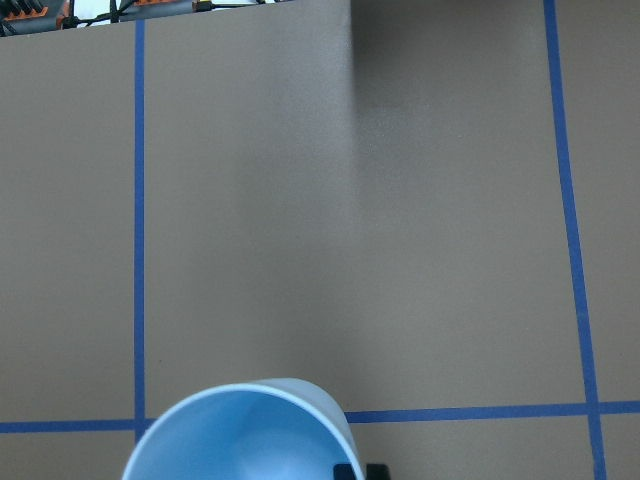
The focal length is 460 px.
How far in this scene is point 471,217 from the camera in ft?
1.359

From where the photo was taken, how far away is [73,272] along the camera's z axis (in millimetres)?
449

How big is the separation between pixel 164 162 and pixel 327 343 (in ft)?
0.769

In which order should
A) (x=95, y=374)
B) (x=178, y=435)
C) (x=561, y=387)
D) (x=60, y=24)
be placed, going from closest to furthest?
(x=178, y=435), (x=561, y=387), (x=95, y=374), (x=60, y=24)

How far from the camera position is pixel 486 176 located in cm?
41.6

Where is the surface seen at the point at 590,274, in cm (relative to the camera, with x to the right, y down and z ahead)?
(23.4, 3.1, 39.9)

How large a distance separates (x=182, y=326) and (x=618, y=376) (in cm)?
38.5

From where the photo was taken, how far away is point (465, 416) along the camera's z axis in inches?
15.65

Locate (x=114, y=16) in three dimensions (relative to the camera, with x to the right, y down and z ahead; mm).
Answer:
(-232, -250, 518)

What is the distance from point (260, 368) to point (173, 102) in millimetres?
271

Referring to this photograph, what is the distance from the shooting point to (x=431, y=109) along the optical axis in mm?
428

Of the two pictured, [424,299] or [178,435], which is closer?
[178,435]

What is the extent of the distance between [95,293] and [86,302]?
0.49 inches

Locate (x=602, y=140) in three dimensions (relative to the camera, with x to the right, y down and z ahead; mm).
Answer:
(251, -87, 409)

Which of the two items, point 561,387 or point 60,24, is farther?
point 60,24

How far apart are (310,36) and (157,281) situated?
27.8cm

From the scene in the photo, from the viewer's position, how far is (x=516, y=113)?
42.0 centimetres

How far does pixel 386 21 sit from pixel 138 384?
0.416m

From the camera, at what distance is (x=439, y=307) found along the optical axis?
1.341 ft

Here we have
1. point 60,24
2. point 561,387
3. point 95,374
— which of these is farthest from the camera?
point 60,24

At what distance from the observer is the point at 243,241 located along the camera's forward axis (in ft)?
1.424

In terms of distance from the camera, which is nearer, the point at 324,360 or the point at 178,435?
the point at 178,435

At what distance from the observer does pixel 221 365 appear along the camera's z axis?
1.392 ft
